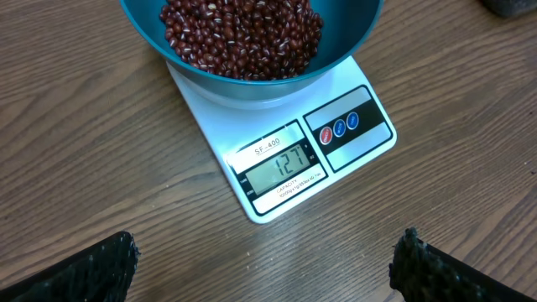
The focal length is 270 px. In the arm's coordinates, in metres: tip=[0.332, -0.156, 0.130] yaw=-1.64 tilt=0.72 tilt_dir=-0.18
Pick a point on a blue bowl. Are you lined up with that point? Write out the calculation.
Blue bowl: at (349, 16)
Going straight down, the gripper lands at: (251, 234)
Error right in the image: about 0.066 m
Error up in the image: about 0.160 m
Image right, in the arm's axes = (cos(yaw), sin(yaw)) = (cos(-1.64), sin(-1.64)) = (-0.069, -0.998)
Image up, in the arm's axes = (-sin(yaw), cos(yaw)) = (0.998, -0.069)
Move = error right * image right + error up * image up = 0.066 * (-0.069, -0.998) + 0.160 * (0.998, -0.069) = (0.155, -0.077) m
Target = tip + move = (0.332, -0.156) + (0.155, -0.077) = (0.487, -0.233) m
Length of the move = sqrt(0.155^2 + (-0.077)^2) = 0.173 m
Lined up (within 0.02 m)? 0.173 >= 0.02, so no
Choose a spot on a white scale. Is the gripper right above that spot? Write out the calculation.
White scale: at (294, 141)
Going straight down, the gripper lands at: (251, 234)
Error right in the image: about 0.033 m
Error up in the image: about 0.075 m
Image right, in the arm's axes = (cos(yaw), sin(yaw)) = (cos(-1.64), sin(-1.64)) = (-0.069, -0.998)
Image up, in the arm's axes = (-sin(yaw), cos(yaw)) = (0.998, -0.069)
Move = error right * image right + error up * image up = 0.033 * (-0.069, -0.998) + 0.075 * (0.998, -0.069) = (0.073, -0.038) m
Target = tip + move = (0.332, -0.156) + (0.073, -0.038) = (0.405, -0.194) m
Length of the move = sqrt(0.073^2 + (-0.038)^2) = 0.082 m
Lined up (within 0.02 m)? 0.082 >= 0.02, so no
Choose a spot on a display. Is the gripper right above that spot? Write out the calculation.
Display: at (289, 162)
Going straight down, the gripper lands at: (251, 234)
Error right in the image: about 0.029 m
Error up in the image: about 0.058 m
Image right, in the arm's axes = (cos(yaw), sin(yaw)) = (cos(-1.64), sin(-1.64)) = (-0.069, -0.998)
Image up, in the arm's axes = (-sin(yaw), cos(yaw)) = (0.998, -0.069)
Move = error right * image right + error up * image up = 0.029 * (-0.069, -0.998) + 0.058 * (0.998, -0.069) = (0.056, -0.033) m
Target = tip + move = (0.332, -0.156) + (0.056, -0.033) = (0.388, -0.189) m
Length of the move = sqrt(0.056^2 + (-0.033)^2) = 0.065 m
Lined up (within 0.02 m)? 0.065 >= 0.02, so no
